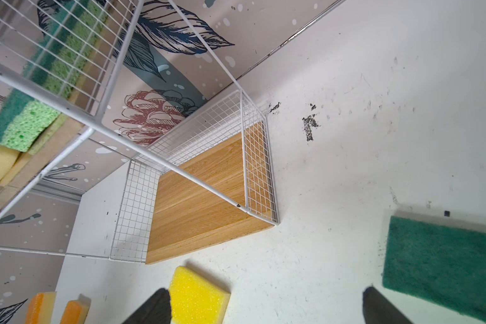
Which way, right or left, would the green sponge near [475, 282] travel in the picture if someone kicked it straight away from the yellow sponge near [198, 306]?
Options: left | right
right
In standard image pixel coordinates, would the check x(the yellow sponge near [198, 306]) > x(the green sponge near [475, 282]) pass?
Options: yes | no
no
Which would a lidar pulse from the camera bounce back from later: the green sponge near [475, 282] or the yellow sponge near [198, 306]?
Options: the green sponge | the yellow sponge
the yellow sponge
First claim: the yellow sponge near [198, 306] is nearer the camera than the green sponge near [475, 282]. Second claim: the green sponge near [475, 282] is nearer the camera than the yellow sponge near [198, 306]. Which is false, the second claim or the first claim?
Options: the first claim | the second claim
the first claim
